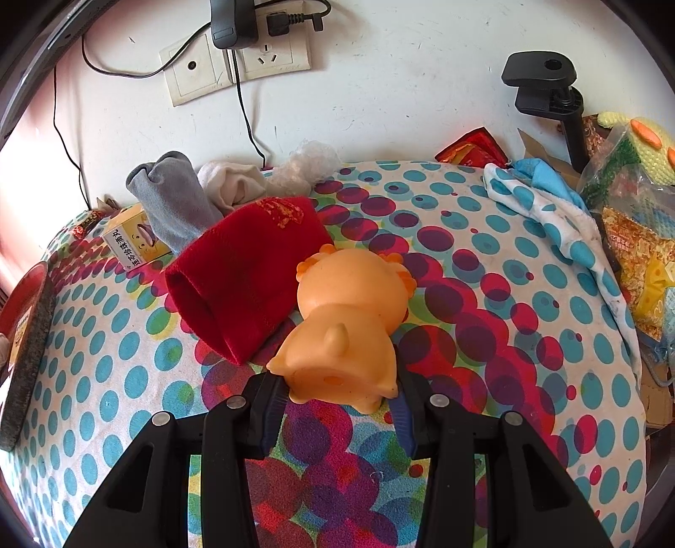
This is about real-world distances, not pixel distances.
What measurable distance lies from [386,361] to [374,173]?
21.8 cm

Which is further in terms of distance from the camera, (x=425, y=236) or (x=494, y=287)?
(x=425, y=236)

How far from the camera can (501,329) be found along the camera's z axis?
127 millimetres

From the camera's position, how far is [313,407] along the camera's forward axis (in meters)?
0.114

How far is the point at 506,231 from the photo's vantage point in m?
0.179

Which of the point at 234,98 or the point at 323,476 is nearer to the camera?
the point at 323,476

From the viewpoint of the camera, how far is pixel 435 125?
0.231 m

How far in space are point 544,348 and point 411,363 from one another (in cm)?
8.6

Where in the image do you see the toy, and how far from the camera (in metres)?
[350, 321], 0.091 metres

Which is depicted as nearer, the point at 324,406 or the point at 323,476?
the point at 323,476

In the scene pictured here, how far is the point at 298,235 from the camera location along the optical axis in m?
0.143

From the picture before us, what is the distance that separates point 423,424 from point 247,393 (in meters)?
0.060

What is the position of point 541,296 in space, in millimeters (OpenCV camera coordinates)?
(139, 7, 136)

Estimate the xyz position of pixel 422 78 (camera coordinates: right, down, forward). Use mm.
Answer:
(88, -213, 191)

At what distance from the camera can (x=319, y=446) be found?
0.334 feet

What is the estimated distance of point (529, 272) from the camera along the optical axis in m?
0.150

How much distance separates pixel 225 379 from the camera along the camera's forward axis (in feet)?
0.416

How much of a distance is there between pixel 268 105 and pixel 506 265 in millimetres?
273
